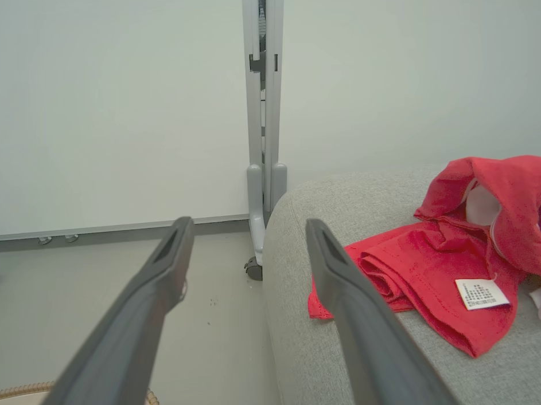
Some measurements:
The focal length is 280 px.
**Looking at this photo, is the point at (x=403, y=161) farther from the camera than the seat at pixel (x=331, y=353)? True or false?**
True

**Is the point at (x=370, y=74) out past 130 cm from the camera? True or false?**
False

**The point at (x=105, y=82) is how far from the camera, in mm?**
Approximately 587 mm

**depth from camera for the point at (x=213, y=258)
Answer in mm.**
Approximately 783 mm

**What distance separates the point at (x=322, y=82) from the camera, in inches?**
Approximately 26.5 in

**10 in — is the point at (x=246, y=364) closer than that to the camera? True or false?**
False

